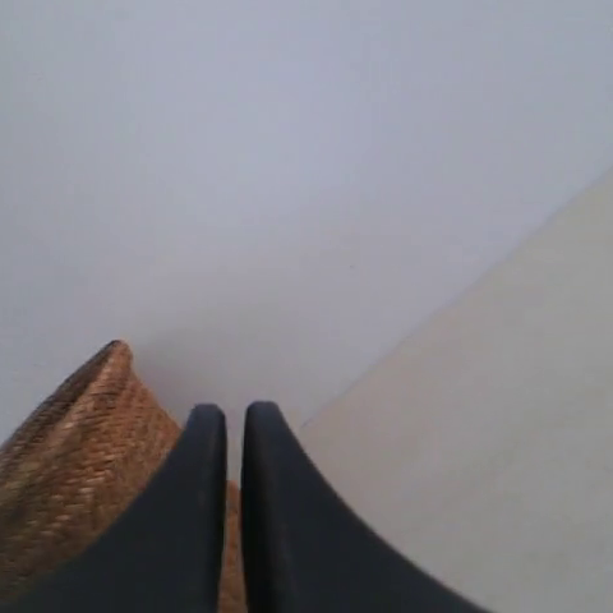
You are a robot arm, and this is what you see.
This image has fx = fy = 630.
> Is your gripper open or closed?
Nearly closed, with a narrow gap
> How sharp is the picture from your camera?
The picture is rather soft and blurry, with little fine detail.
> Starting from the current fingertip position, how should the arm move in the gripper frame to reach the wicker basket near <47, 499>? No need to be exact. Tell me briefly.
Estimate: 13 centimeters left, 22 centimeters down and 26 centimeters forward.
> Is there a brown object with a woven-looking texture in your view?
Yes, a brown, woven-looking object is at the lower left.
